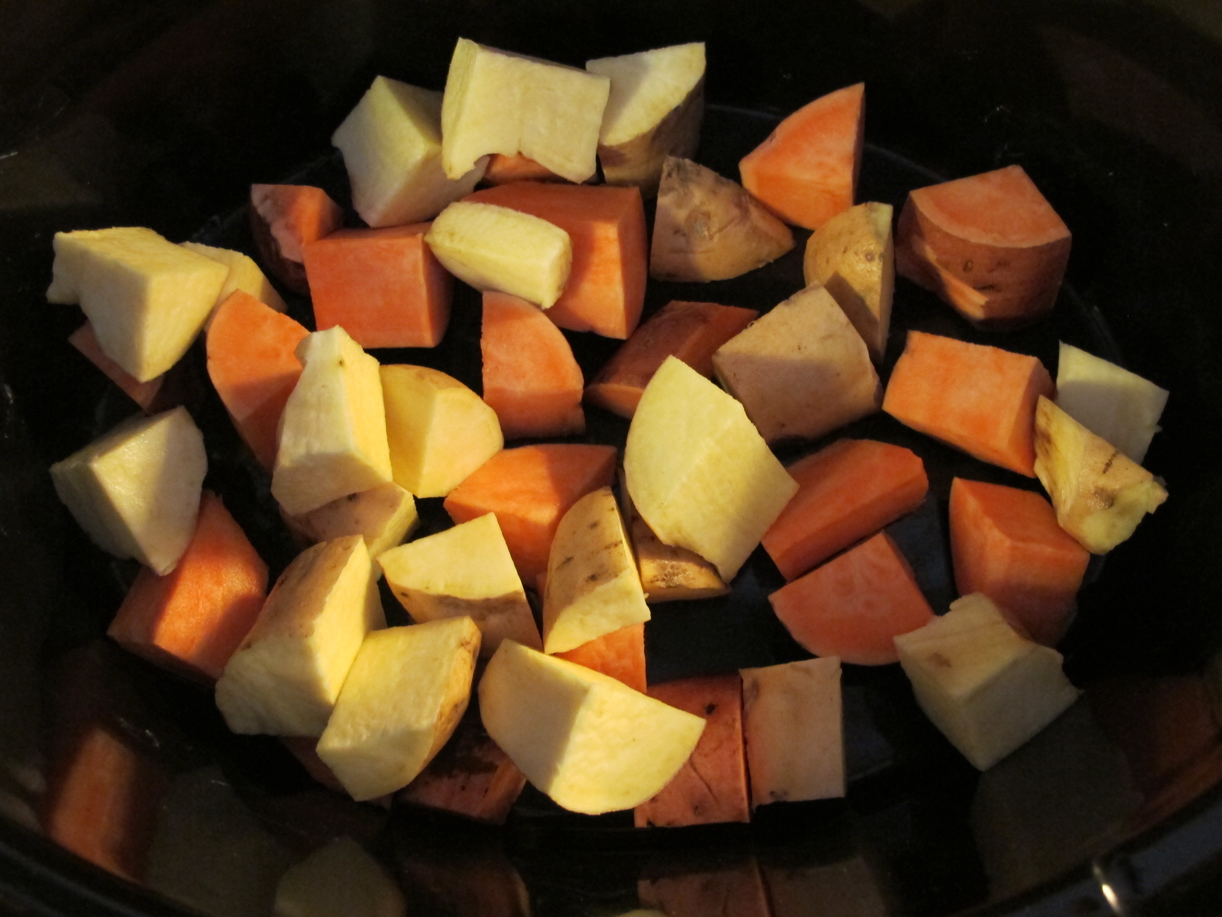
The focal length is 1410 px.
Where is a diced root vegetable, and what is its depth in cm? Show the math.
Pixel: (197, 600)
Opposite edges: (153, 662), (241, 530)
Size in pixels = √((241 − 153)² + (662 − 530)²) = 159 px
Real size ≈ 3.5 cm
Distance from the camera = focal length × real size / size in pixels = 1410 × 3.5 / 159 = 31.0 cm
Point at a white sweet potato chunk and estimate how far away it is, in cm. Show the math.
Pixel: (801, 368)
Opposite edges: (713, 360), (878, 377)
Size in pixels = √((878 − 713)² + (377 − 360)²) = 166 px
Real size ≈ 3.8 cm
Distance from the camera = focal length × real size / size in pixels = 1410 × 3.8 / 166 = 32.3 cm
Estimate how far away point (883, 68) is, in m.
0.354
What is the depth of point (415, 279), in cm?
33.5
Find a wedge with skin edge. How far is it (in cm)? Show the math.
Pixel: (582, 731)
Opposite edges: (479, 685), (675, 773)
Size in pixels = √((675 − 479)² + (773 − 685)²) = 215 px
Real size ≈ 4.3 cm
Distance from the camera = focal length × real size / size in pixels = 1410 × 4.3 / 215 = 28.2 cm
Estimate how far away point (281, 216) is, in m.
0.342
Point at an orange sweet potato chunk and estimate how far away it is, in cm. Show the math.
Pixel: (593, 250)
Opposite edges: (549, 184), (634, 328)
Size in pixels = √((634 − 549)² + (328 − 184)²) = 167 px
Real size ≈ 4.0 cm
Distance from the camera = focal length × real size / size in pixels = 1410 × 4.0 / 167 = 33.8 cm
